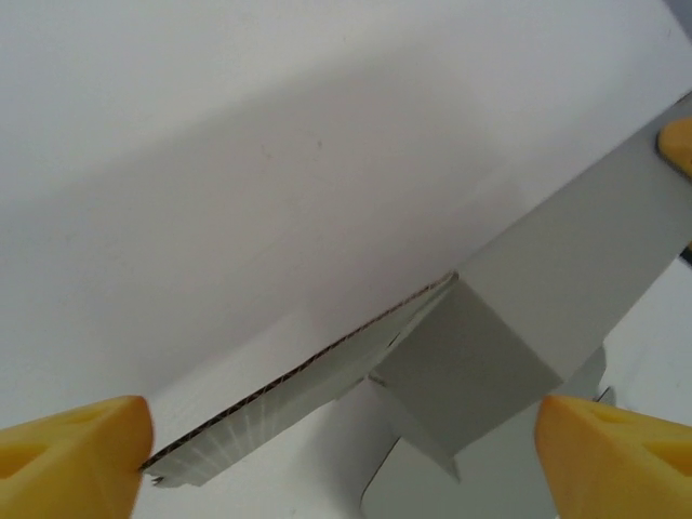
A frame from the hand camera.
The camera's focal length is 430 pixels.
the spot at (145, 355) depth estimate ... 21.0 cm
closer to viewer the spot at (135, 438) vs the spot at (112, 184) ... the spot at (135, 438)
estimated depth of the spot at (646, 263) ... 13.4 cm
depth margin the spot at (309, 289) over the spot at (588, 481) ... 17.6 cm
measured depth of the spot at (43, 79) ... 21.9 cm
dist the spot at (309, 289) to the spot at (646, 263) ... 16.7 cm
